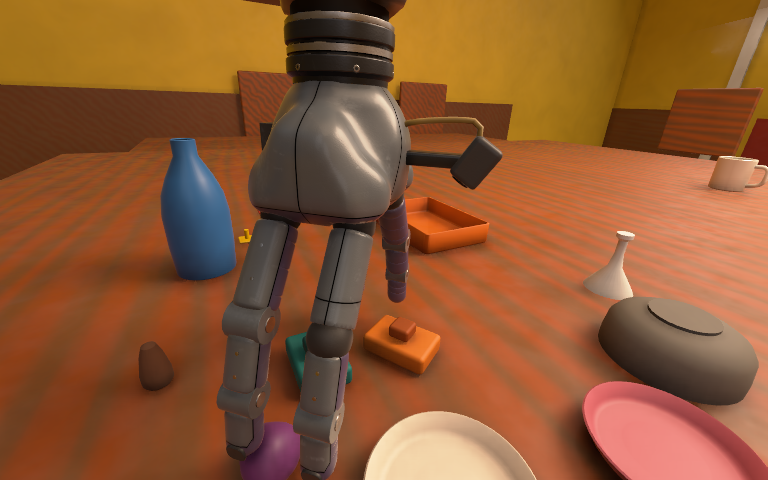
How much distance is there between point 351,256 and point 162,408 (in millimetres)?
207

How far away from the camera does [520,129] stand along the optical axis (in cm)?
330.4

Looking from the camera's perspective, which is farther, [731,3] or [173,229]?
[731,3]

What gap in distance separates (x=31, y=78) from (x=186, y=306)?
2195 millimetres

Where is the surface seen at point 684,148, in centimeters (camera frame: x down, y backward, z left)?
(-65.7, -234.9, -215.8)

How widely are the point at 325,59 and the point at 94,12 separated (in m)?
2.341

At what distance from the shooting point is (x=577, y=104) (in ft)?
11.690

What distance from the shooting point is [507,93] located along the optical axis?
3.065 metres

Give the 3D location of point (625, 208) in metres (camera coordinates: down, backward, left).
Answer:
(-0.075, -0.781, -0.577)

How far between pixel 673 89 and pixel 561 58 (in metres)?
1.252

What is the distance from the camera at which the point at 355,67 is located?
16.0 cm

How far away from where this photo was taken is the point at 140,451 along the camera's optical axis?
214 mm

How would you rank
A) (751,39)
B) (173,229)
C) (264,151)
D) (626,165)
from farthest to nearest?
(751,39) > (626,165) > (173,229) > (264,151)

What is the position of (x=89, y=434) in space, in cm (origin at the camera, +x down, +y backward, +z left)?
(13.3, -22.3, 20.1)

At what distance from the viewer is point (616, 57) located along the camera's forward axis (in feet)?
11.761

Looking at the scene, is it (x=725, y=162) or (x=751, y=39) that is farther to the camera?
(x=751, y=39)

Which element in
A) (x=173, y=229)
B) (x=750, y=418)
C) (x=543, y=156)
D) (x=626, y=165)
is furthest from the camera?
(x=543, y=156)

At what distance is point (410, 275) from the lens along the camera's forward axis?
0.444 metres

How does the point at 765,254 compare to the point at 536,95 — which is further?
the point at 536,95

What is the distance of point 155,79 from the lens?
1862 mm

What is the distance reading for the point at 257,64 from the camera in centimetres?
206.4

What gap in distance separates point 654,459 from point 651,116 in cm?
454.9

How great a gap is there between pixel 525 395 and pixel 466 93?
3.010 meters
